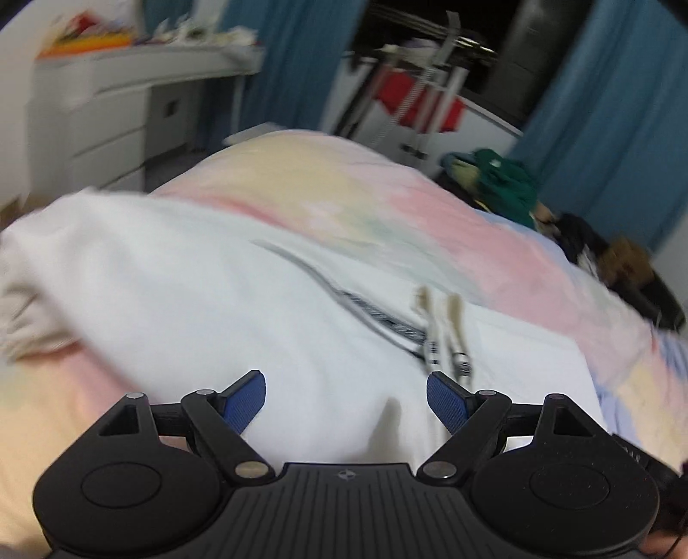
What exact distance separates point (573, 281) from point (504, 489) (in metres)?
0.77

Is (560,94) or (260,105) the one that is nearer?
(560,94)

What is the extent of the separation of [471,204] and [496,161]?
0.29m

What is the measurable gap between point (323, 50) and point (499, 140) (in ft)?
3.61

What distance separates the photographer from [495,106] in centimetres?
147.3

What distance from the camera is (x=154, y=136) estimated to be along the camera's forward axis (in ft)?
4.78

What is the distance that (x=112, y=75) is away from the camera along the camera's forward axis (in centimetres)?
63.4

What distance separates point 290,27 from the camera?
1.30 m

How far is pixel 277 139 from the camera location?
1.858 ft

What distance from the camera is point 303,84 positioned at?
4.967 feet

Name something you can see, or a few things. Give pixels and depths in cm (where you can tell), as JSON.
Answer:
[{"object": "white garment", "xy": [207, 293]}, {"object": "pastel bedspread", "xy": [336, 189], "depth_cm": 50.1}]

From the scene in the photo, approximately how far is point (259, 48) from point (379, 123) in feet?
2.67

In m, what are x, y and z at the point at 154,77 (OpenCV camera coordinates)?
(-0.704, -0.822, 0.818)

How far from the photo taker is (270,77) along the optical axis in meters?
1.50

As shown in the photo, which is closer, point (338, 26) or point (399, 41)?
point (338, 26)

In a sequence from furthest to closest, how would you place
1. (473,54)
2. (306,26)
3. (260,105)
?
(260,105)
(306,26)
(473,54)

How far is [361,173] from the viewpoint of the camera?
55.8 centimetres

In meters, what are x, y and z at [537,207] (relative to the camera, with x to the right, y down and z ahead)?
(1.054, -0.508, 1.488)
